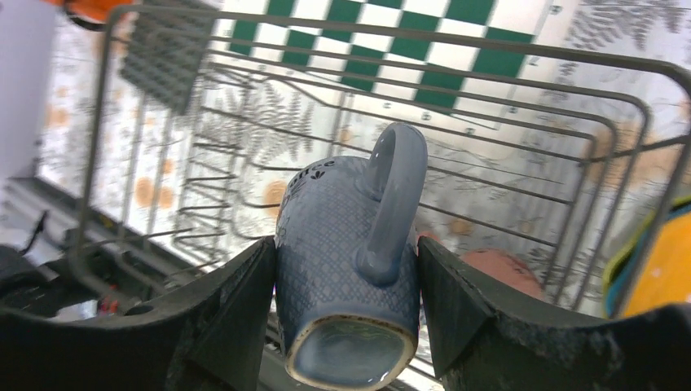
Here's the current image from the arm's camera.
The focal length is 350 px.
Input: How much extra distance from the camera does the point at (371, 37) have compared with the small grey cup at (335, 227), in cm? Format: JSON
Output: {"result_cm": 18.5}
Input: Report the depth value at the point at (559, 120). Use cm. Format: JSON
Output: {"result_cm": 25.8}
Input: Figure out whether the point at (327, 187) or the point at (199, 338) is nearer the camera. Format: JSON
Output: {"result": "point at (199, 338)"}
